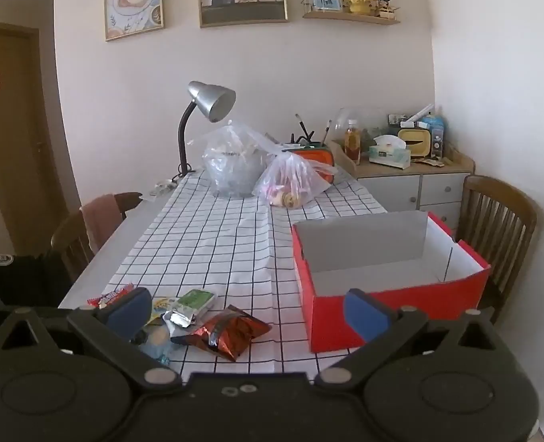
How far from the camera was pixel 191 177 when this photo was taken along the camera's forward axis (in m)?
1.126

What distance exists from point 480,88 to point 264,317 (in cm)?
122.2

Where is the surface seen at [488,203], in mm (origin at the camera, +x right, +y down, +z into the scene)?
(893, -69, 982)

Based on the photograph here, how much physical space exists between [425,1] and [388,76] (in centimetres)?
52.6

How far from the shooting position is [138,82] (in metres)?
1.120

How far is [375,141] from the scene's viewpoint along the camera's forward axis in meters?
1.171

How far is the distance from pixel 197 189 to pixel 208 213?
0.239 m

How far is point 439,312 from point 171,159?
121.7 cm

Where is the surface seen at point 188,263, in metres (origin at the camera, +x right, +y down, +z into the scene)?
(-0.180, 0.092, 0.621)

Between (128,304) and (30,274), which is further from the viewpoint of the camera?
(30,274)

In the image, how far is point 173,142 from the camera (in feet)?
4.091

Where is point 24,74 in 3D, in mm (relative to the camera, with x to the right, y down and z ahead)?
(-2192, -1337, 1731)

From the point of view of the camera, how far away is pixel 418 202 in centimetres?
111.3

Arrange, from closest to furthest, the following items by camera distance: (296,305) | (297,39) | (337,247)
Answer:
(296,305) < (337,247) < (297,39)

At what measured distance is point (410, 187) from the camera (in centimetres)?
108.6

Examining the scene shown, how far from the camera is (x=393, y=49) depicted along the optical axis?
3.837ft

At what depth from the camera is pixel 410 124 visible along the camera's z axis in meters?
1.196

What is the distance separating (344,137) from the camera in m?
1.168

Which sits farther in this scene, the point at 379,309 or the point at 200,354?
the point at 200,354

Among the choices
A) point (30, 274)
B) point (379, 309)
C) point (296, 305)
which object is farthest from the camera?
point (30, 274)

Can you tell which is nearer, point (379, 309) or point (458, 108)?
point (379, 309)

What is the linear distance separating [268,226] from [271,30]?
35.79 inches

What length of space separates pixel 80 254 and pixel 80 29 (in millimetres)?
1050
